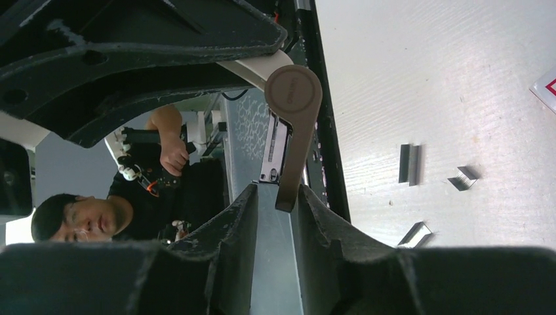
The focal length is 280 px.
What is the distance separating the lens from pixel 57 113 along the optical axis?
5.64 inches

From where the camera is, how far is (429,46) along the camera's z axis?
0.740ft

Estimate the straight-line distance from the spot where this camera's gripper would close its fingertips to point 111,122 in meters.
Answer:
0.101

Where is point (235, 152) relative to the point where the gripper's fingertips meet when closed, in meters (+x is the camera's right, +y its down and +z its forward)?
(-0.126, -0.031, 0.646)

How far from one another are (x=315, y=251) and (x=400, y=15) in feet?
0.816

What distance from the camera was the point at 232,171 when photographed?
0.832 m

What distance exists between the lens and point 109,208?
97.4 centimetres

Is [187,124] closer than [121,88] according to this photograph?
No

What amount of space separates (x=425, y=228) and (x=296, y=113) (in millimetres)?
181

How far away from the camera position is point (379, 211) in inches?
11.44

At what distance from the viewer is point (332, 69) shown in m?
0.351

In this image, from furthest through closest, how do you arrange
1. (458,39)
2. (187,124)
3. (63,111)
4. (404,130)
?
1. (187,124)
2. (404,130)
3. (458,39)
4. (63,111)

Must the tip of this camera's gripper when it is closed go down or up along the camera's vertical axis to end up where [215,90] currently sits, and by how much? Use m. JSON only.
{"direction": "up", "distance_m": 0.054}

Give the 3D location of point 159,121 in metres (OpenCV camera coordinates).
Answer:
(-0.405, -0.120, 0.941)

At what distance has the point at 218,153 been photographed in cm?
116.1

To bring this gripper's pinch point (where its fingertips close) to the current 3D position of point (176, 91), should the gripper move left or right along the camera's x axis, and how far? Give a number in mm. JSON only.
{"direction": "left", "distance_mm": 54}

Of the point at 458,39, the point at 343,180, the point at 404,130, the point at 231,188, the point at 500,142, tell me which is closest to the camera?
the point at 500,142

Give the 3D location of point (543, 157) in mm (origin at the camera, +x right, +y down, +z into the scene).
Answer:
(154, 0, 163)

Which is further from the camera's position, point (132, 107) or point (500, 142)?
point (500, 142)

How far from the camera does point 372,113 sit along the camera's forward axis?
29.0cm

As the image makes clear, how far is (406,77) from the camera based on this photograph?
24.8 centimetres

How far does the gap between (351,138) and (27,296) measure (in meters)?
0.316

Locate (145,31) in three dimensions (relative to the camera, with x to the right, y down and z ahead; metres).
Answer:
(-0.060, -0.056, 0.123)

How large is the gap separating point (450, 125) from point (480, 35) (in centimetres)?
6.4

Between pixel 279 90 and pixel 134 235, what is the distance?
3.605 feet

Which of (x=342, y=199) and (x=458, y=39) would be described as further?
(x=342, y=199)

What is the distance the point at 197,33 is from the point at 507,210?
0.213 meters
